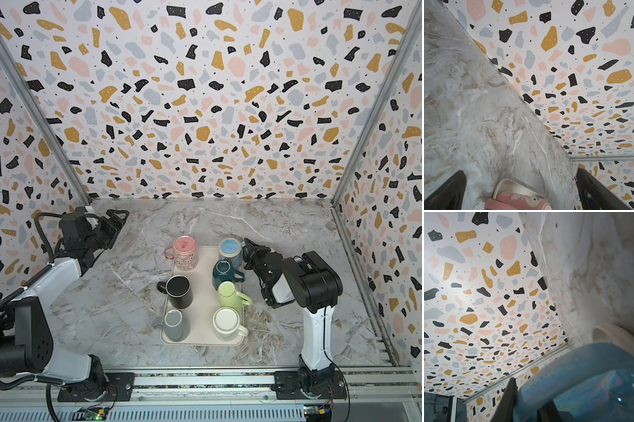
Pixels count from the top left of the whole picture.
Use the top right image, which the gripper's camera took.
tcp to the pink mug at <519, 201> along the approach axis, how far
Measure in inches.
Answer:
About 3.3 inches along the axis.
